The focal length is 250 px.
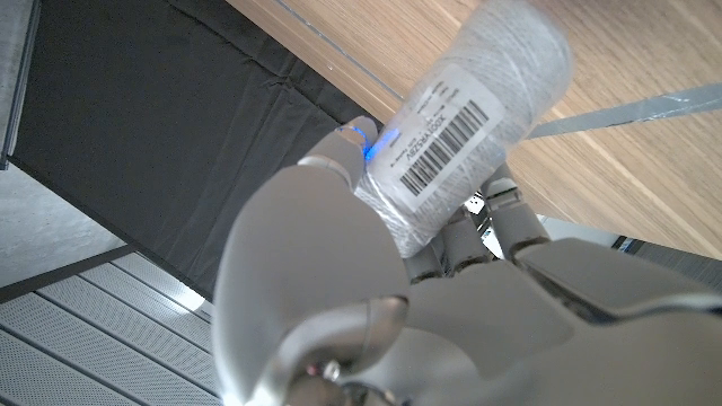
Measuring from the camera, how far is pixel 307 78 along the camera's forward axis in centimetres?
76.7

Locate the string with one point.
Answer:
[474, 107]

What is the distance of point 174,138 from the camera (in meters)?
0.845

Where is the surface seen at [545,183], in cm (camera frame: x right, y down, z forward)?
(26.9, -4.4, 36.7)

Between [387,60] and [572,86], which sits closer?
[572,86]

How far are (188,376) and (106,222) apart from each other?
3.027 feet

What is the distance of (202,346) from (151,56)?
149.1 centimetres

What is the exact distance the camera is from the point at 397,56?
327 millimetres

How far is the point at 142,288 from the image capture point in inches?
65.55

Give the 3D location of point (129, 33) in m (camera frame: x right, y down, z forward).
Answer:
(-0.733, -0.528, 0.786)

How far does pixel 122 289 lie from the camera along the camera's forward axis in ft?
5.180

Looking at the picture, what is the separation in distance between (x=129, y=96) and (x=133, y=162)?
20.2cm

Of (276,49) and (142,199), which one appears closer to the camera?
(276,49)

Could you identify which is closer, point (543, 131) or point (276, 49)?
point (543, 131)

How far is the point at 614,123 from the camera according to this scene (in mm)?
196

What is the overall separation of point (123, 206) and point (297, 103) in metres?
0.743

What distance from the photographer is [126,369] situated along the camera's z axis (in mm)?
1254

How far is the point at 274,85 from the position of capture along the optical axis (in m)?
0.779
